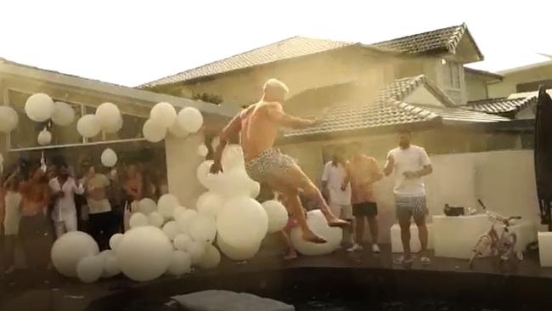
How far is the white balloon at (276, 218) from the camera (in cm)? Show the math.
Endpoints: (272, 199), (279, 231)
Actual size ≈ 23.6 cm
Apparent size = √((279 - 272)² + (231 - 199)²) = 33 px
Focal length ≈ 680 px
Depth = focal length × actual size / apparent size = 680 × 23.6 / 33 = 486.3 cm
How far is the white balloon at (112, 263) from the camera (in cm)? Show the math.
Endpoints: (110, 252), (110, 277)
Actual size ≈ 16.6 cm
Apparent size = 277 - 252 = 25 px
Depth = focal length × actual size / apparent size = 680 × 16.6 / 25 = 451.5 cm
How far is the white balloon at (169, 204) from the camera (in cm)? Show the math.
Endpoints: (174, 195), (161, 215)
Actual size ≈ 18.5 cm
Apparent size = √((174 - 161)² + (215 - 195)²) = 24 px
Depth = focal length × actual size / apparent size = 680 × 18.5 / 24 = 524.2 cm
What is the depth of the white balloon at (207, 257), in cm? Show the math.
Endpoints: (212, 244), (201, 268)
Actual size ≈ 19.3 cm
Apparent size = √((212 - 201)² + (268 - 244)²) = 26 px
Depth = focal length × actual size / apparent size = 680 × 19.3 / 26 = 504.8 cm
